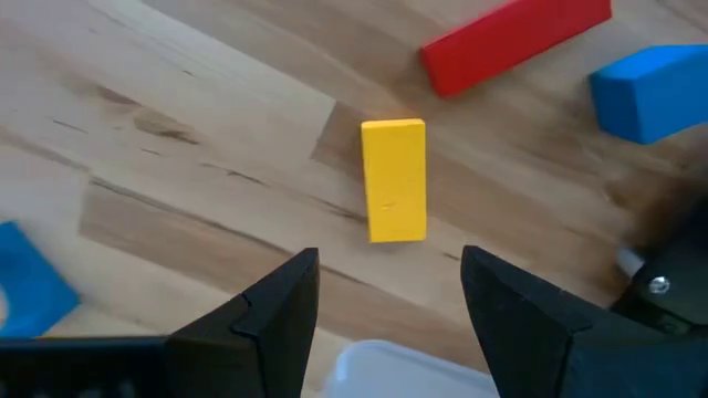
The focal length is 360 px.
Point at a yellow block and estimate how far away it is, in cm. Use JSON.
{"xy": [392, 137], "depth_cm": 16.6}
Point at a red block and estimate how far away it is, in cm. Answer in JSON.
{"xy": [529, 25], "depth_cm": 15.0}
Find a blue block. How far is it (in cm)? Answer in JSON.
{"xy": [649, 88], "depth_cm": 14.5}
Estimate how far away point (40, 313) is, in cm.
20.3
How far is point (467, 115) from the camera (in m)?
0.180
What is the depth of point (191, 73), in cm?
17.2
